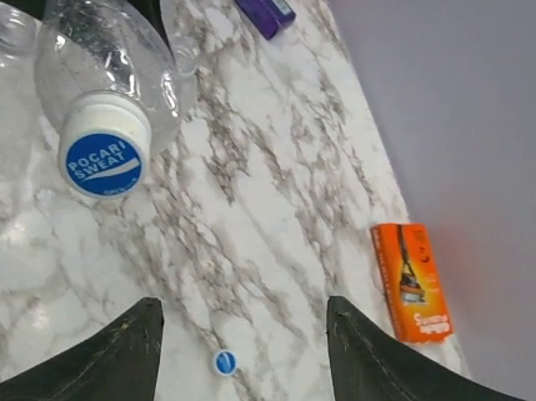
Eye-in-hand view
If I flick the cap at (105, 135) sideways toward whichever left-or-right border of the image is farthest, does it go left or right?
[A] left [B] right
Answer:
B
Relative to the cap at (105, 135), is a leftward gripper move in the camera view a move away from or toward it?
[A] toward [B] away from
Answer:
A
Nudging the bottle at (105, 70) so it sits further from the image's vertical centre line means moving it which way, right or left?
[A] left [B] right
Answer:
A
